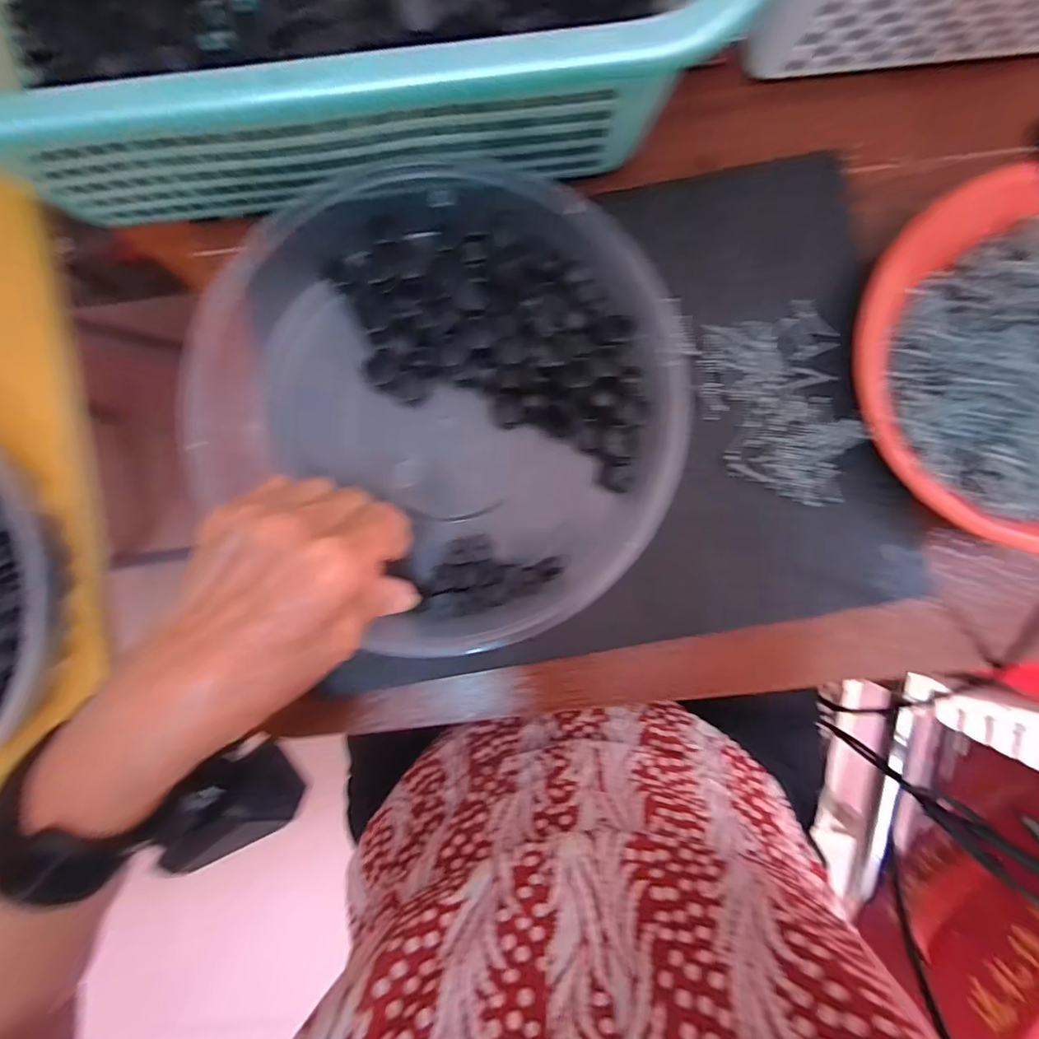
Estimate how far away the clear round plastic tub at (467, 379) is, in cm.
23.7
